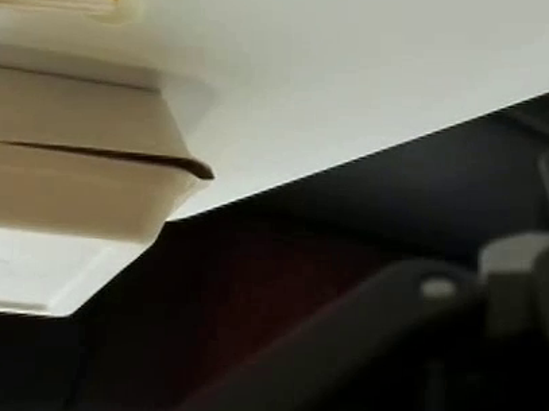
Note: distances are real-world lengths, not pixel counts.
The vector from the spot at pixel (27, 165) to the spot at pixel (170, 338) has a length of 97 cm.
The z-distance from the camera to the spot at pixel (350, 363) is 11 cm.
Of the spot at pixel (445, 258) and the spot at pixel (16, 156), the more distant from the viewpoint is the spot at pixel (445, 258).
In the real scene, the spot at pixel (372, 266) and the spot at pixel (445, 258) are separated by 18 cm, point to point.
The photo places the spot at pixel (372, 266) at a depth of 165 cm.
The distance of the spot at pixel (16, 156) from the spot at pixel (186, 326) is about 99 cm.
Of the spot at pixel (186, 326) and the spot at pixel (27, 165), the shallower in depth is the spot at pixel (27, 165).
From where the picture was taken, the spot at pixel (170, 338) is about 141 cm away.
